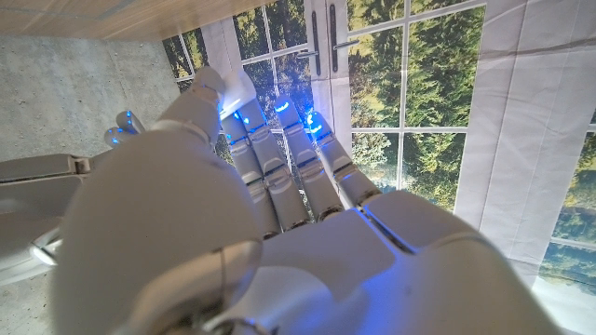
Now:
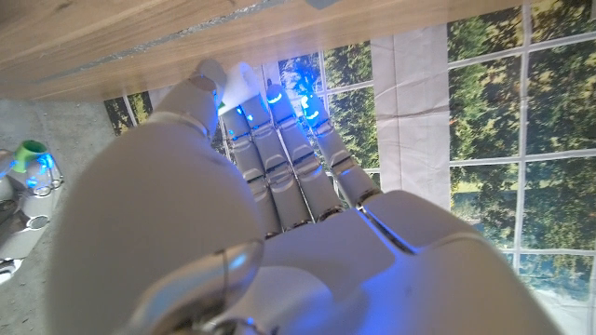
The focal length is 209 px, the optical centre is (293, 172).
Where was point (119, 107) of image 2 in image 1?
[176, 47]
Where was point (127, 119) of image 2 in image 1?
[183, 60]
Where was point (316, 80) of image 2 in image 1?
[396, 2]
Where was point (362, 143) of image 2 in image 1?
[448, 93]
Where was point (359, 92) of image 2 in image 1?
[460, 17]
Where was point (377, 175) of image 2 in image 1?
[462, 136]
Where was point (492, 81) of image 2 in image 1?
out of view
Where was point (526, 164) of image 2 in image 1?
out of view
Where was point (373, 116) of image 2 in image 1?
[475, 54]
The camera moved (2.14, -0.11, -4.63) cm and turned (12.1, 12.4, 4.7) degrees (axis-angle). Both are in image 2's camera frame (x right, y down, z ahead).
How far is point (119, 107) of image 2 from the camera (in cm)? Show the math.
Match in image 1: (176, 47)
Lens distortion: small, but non-square pixels can throw off triangulation
Estimated depth ≈ 75.1 cm
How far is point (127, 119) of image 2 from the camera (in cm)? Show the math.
Match in image 1: (183, 60)
Lens distortion: small, but non-square pixels can throw off triangulation
Estimated depth ≈ 75.6 cm
